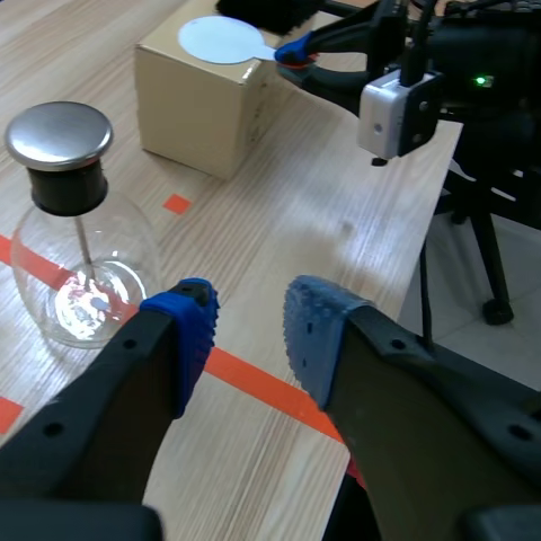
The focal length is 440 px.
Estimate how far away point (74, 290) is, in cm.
26.1
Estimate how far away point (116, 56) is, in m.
0.519
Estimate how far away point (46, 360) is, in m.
0.307
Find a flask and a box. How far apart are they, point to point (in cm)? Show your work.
Flask: at (82, 287), depth: about 26.1 cm
Box: at (191, 102), depth: about 36.5 cm
Offset across the image: about 16.3 cm
Depth offset = 36.5 - 26.1 = 10.4 cm
Distance = sqrt(offset across the image^2 + depth offset^2) = sqrt(16.3^2 + 10.4^2) = 19.3 cm
